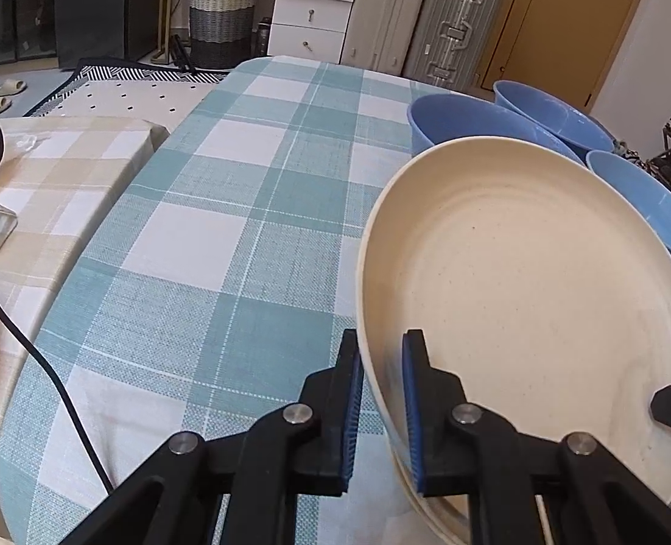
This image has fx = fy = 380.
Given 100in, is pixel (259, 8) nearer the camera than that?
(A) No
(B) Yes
(B) Yes

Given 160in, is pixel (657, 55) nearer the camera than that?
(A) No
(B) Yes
(B) Yes

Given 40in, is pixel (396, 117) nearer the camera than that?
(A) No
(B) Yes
(B) Yes

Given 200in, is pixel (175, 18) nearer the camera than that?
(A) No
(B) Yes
(B) Yes

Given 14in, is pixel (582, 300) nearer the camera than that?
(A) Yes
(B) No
(A) Yes

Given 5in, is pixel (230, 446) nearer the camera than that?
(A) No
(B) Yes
(B) Yes

